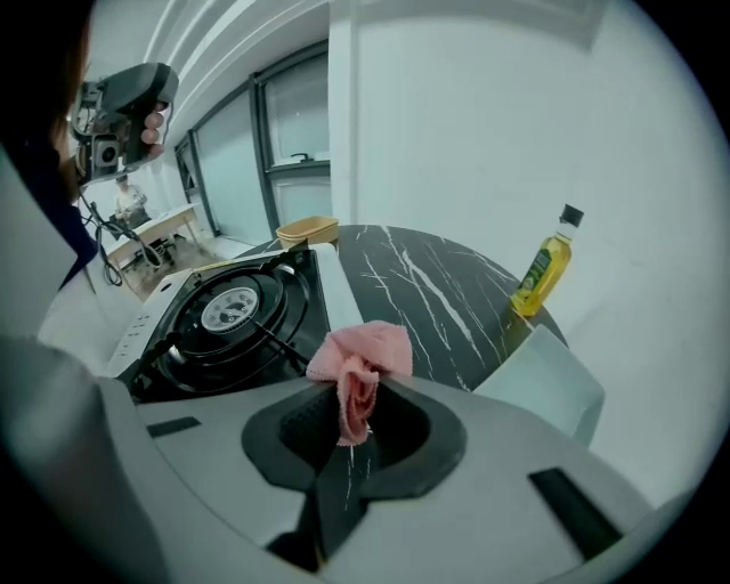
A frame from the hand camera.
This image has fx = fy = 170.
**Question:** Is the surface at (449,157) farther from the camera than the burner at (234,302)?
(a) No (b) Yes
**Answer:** (b) Yes

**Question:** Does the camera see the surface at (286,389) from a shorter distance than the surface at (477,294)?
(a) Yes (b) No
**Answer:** (a) Yes

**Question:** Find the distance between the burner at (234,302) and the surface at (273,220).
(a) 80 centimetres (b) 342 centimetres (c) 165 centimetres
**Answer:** (c) 165 centimetres

